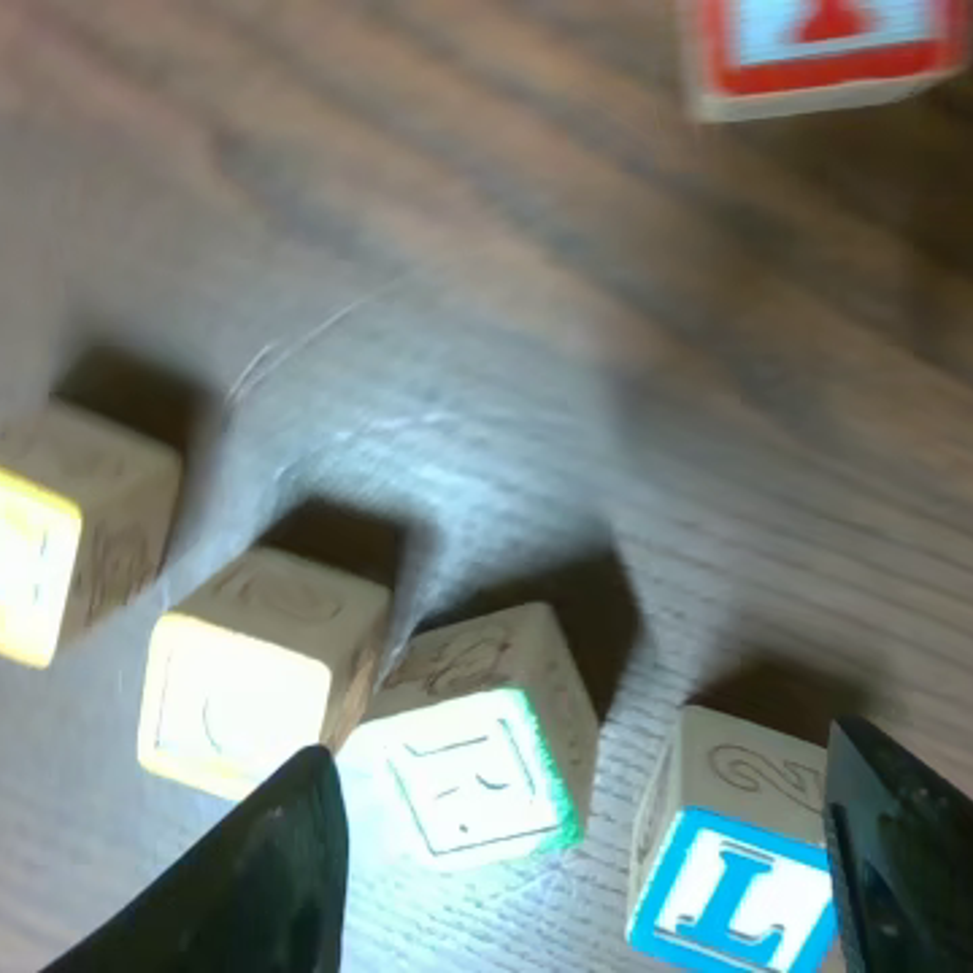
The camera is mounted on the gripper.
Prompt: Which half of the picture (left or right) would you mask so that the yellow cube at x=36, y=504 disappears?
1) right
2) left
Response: 2

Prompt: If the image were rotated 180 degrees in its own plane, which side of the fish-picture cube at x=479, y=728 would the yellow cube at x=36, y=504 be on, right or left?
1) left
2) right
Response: 2

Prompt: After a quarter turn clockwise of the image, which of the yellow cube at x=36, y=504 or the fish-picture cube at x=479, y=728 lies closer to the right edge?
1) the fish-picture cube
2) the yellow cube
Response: 2

